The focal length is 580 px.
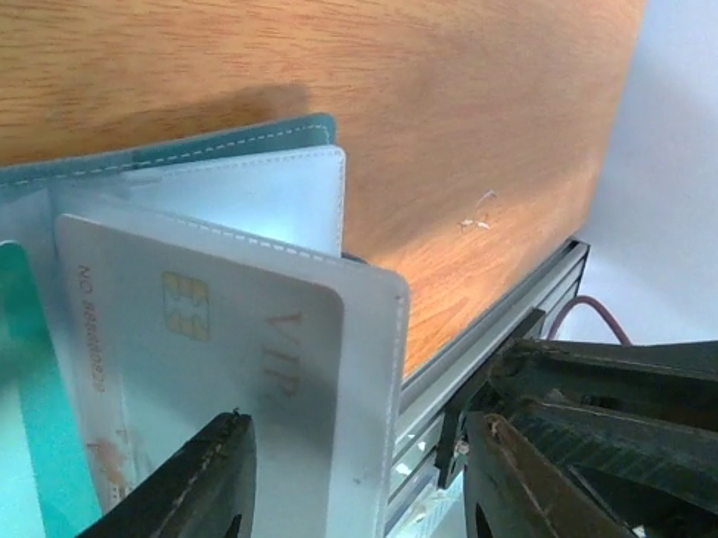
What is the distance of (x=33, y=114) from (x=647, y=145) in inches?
25.59

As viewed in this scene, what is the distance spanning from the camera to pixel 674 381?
0.139 metres

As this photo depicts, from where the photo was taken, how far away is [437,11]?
0.654ft

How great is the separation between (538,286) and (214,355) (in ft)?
1.486

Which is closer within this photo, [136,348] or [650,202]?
[136,348]

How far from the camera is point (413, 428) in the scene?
32.4cm

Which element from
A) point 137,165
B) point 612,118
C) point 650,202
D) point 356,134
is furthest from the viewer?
point 650,202

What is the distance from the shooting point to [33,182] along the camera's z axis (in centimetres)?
9.3

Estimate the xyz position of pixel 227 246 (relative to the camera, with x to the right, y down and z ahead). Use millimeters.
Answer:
(-20, -3, 87)

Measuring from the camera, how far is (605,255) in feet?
2.240

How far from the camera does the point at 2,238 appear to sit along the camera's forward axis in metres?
0.088

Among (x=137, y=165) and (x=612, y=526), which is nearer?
(x=612, y=526)

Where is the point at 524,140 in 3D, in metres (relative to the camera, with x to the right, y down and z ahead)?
(0.097, -0.075, 0.336)

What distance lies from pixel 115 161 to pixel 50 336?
0.034 m

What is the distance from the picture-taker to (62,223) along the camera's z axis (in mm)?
95

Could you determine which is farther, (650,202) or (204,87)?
(650,202)

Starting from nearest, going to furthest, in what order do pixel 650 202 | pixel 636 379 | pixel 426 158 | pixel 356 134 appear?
pixel 636 379 → pixel 356 134 → pixel 426 158 → pixel 650 202

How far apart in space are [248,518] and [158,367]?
0.096ft

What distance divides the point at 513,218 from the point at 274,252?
30.8 centimetres

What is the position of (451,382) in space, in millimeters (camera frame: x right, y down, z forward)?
(57, 69, 358)

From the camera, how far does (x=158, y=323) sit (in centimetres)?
9.6

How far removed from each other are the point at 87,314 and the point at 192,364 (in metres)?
0.022

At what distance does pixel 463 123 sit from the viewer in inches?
9.88
